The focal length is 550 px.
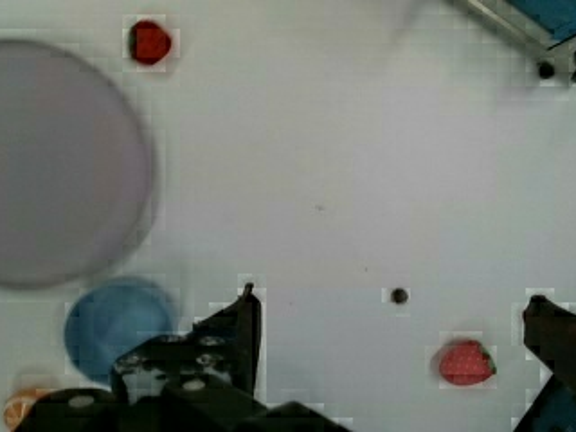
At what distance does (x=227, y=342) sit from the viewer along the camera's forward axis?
0.398ft

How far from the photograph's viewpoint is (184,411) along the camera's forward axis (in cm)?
9.5

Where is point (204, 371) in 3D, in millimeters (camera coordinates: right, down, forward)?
(-16, 29, 105)

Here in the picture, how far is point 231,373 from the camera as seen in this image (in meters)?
0.110

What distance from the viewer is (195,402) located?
0.094m

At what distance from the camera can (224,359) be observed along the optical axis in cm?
11.3

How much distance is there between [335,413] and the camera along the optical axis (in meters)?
0.516

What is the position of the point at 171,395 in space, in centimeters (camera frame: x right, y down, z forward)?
(-2.0, 3.2, 9.8)

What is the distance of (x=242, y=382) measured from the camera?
11.5 cm

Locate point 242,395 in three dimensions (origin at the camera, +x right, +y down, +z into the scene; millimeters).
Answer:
(-8, 32, 99)

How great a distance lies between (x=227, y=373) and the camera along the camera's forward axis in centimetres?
10.9

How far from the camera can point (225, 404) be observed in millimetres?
95
